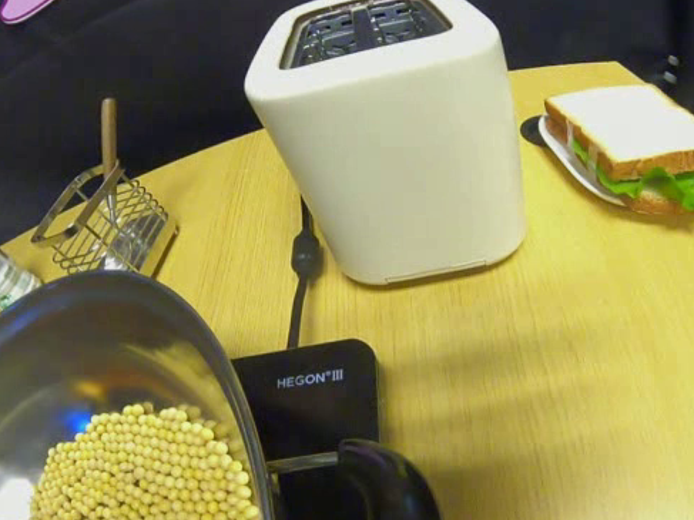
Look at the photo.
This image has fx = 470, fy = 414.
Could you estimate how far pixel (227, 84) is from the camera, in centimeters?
about 61.8 centimeters
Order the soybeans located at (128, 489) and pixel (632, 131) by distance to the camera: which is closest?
the soybeans located at (128, 489)
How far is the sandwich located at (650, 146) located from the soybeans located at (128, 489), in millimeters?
about 378 millimeters
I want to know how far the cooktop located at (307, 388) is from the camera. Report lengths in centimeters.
about 19.8 centimeters
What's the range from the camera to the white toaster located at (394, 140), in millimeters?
about 203 millimeters
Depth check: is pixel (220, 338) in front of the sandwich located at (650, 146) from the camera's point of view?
no
